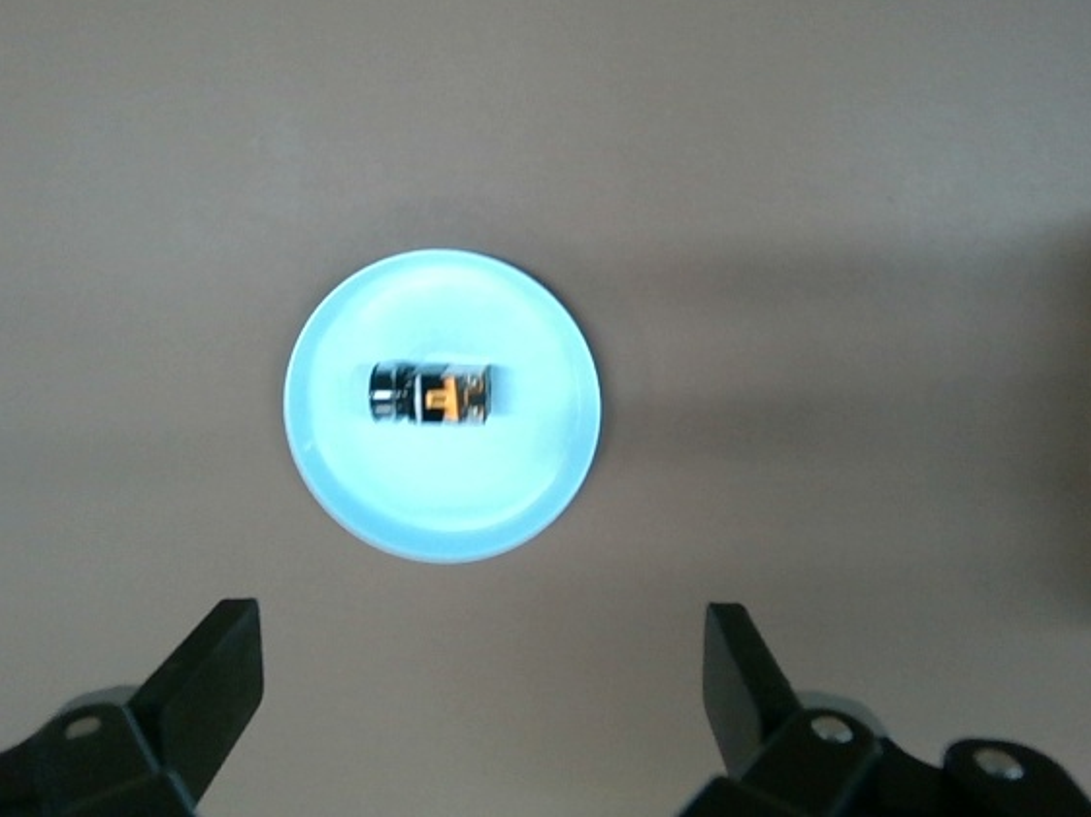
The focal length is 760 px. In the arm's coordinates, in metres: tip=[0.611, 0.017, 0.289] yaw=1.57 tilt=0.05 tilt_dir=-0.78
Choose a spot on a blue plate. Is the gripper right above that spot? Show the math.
Blue plate: at (422, 491)
Going straight down, the gripper lands at: (529, 405)
Error right in the image: about -0.067 m
Error up in the image: about -0.054 m
Image right, in the arm's axes = (cos(yaw), sin(yaw)) = (cos(1.57), sin(1.57)) = (0.001, 1.000)
Image up, in the arm's axes = (-sin(yaw), cos(yaw)) = (-1.000, 0.001)
Move = error right * image right + error up * image up = -0.067 * (0.001, 1.000) + (-0.054) * (-1.000, 0.001) = (0.054, -0.067) m
Goal = tip + move = (0.611, 0.017) + (0.054, -0.067) = (0.665, -0.050) m
Length of the move = sqrt(0.054^2 + (-0.067)^2) = 0.086 m
Lined up (within 0.02 m)? 0.086 >= 0.02, so no
